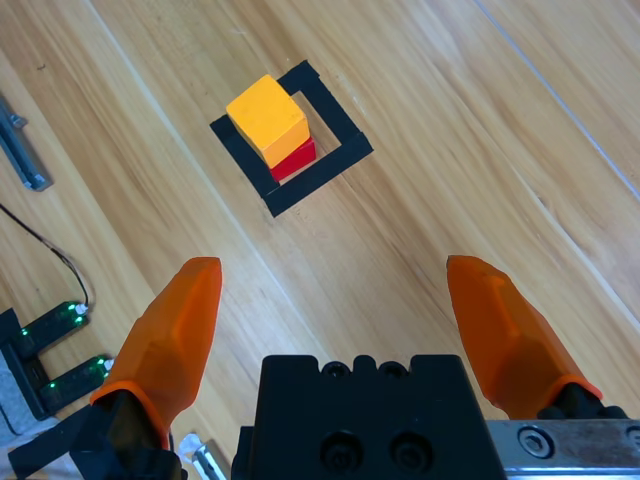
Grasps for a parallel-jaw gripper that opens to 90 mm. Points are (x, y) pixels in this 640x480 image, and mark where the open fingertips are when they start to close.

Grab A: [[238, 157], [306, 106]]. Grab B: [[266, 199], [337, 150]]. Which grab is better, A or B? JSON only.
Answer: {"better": "A", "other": "misses"}

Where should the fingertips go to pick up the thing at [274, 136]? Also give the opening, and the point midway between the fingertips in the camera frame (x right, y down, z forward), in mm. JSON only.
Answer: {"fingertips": [[241, 157], [304, 105]], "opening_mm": 61, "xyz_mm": [-34, -86, 287]}

